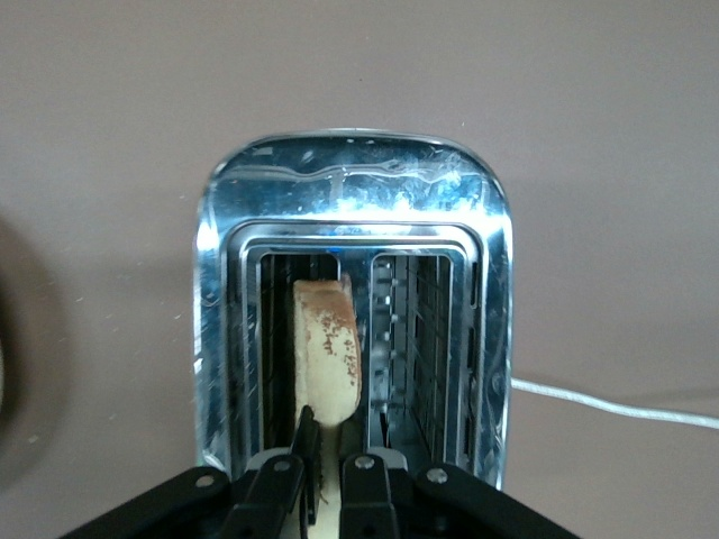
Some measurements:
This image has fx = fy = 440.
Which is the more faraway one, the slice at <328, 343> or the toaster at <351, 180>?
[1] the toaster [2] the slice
1
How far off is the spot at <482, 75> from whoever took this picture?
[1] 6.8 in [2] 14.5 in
2
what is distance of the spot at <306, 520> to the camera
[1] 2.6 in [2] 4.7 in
2
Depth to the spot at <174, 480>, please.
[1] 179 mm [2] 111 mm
2
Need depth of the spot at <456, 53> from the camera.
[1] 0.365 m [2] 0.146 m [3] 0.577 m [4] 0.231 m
1
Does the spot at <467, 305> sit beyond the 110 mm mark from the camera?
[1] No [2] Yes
2
